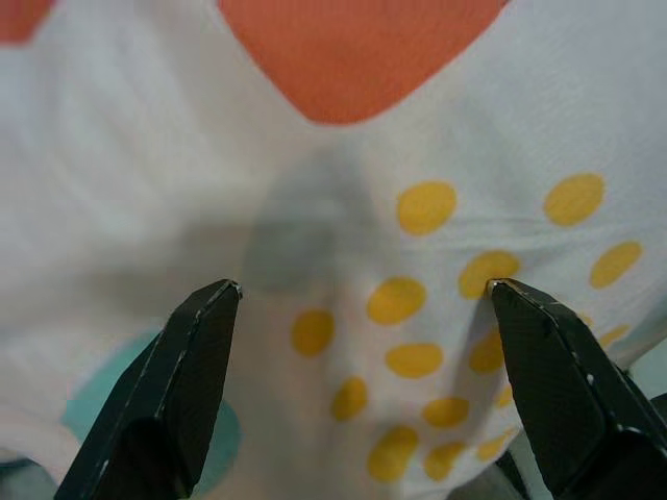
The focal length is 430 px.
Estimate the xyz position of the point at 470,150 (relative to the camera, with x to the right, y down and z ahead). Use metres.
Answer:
(0.030, -0.022, 0.095)

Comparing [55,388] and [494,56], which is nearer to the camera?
[494,56]

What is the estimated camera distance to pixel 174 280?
0.116 m

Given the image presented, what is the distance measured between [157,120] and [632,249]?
0.411ft

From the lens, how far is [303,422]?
0.419 ft

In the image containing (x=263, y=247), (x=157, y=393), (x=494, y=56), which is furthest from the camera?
(x=263, y=247)

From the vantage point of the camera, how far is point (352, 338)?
4.60 inches

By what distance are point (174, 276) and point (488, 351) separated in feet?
0.295

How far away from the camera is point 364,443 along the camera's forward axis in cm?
13.1

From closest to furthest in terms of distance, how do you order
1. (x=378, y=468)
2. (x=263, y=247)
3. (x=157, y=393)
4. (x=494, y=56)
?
(x=157, y=393)
(x=494, y=56)
(x=263, y=247)
(x=378, y=468)

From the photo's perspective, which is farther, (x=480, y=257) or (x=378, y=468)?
(x=378, y=468)

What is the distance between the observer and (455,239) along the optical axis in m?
0.103

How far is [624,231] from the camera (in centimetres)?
10.5

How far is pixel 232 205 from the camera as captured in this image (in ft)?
0.356

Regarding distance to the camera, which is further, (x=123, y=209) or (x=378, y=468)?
(x=378, y=468)

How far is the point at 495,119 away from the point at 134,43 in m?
0.089

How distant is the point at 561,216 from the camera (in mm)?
101

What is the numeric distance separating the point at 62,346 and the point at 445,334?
110mm

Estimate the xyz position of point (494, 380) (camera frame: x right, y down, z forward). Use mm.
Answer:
(46, 38, 123)

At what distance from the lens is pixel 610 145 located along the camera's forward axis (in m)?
0.096

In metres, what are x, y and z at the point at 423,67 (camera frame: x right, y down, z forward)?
(0.019, -0.040, 0.092)

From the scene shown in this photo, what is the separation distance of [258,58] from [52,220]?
0.070 m

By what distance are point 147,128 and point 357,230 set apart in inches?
2.32
